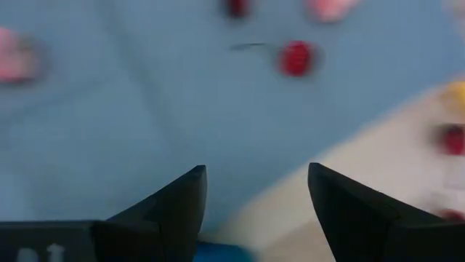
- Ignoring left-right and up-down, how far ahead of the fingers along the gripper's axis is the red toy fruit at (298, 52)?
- 7.9 centimetres
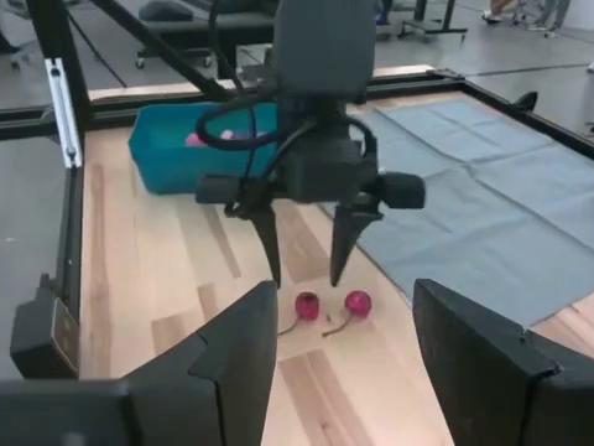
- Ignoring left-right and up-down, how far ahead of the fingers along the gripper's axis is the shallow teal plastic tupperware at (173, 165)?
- 36.2 centimetres
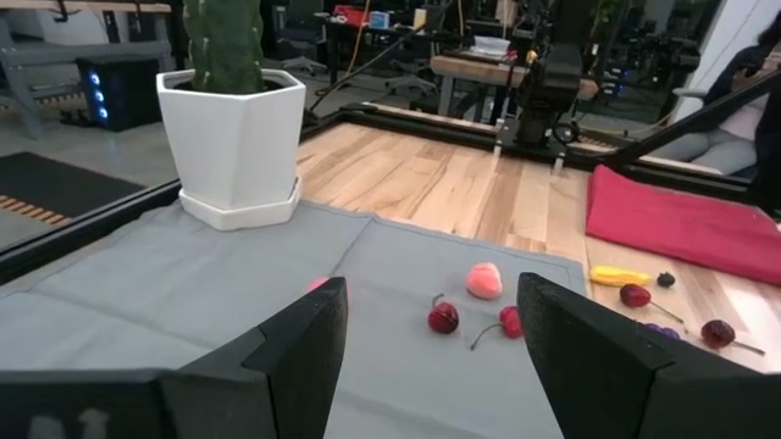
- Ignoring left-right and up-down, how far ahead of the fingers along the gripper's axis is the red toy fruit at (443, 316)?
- 16.5 centimetres
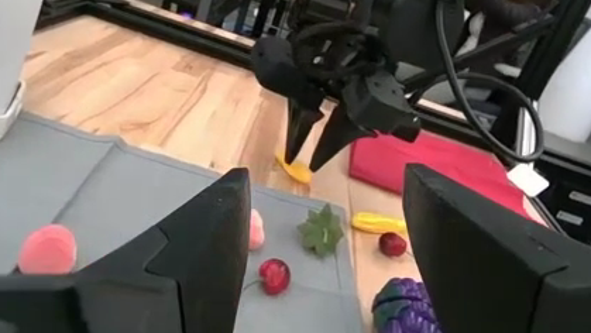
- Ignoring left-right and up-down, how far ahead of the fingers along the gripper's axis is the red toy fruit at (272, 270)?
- 17.1 centimetres
